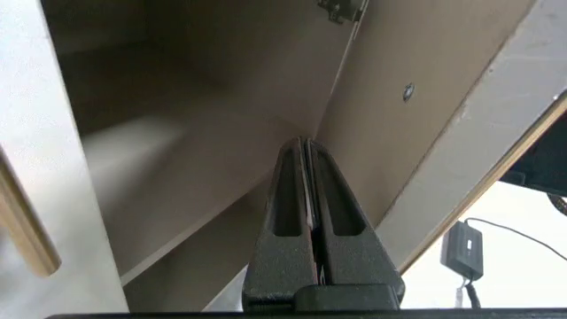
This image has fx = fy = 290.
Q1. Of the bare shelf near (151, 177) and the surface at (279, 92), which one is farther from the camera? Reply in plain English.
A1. In terms of distance to the camera, between the surface at (279, 92) and the bare shelf near (151, 177) the larger belongs to the surface at (279, 92).

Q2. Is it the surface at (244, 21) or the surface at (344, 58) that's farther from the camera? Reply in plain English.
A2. From the camera's viewpoint, the farther of the surface at (244, 21) and the surface at (344, 58) is the surface at (244, 21).

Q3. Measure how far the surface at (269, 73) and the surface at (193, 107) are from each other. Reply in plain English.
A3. As the crow flies, the surface at (269, 73) to the surface at (193, 107) is 15.0 centimeters.

